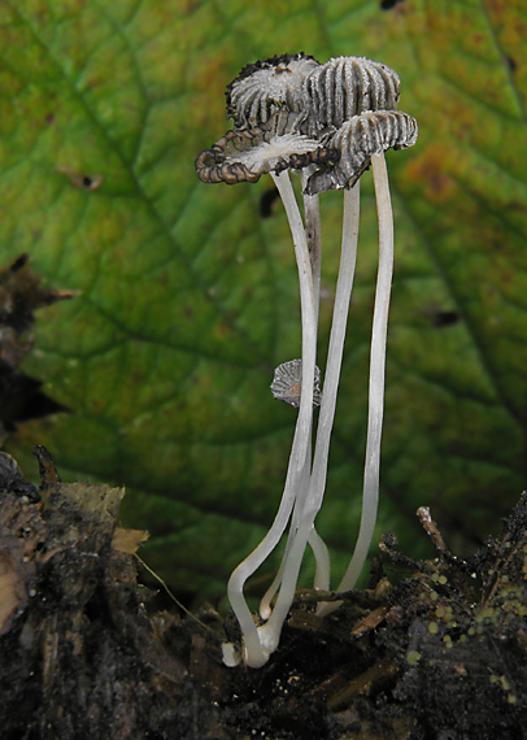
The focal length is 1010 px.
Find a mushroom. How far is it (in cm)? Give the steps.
Location: (326, 159)
Opposite edges: (264, 662), (321, 65)
Size in pixels = √((321 - 264)² + (662 - 65)²) = 600 px
Real size ≈ 6.4 cm
Distance = focal length · real size / size in pixels = 1010 · 6.4 / 600 = 10.8 cm
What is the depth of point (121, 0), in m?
0.143
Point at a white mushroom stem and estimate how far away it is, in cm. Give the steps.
Location: (297, 448)
Opposite edges: (255, 666), (286, 172)
Size in pixels = √((286 - 255)² + (666 - 172)²) = 495 px
Real size ≈ 5.5 cm
Distance = focal length · real size / size in pixels = 1010 · 5.5 / 495 = 11.2 cm
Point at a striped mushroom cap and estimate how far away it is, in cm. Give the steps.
Location: (260, 156)
Opposite edges: (196, 162), (336, 151)
Size in pixels = √((336 - 196)² + (162 - 151)²) = 140 px
Real size ≈ 1.4 cm
Distance = focal length · real size / size in pixels = 1010 · 1.4 / 140 = 10.1 cm
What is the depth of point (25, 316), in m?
0.145
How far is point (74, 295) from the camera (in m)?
0.146
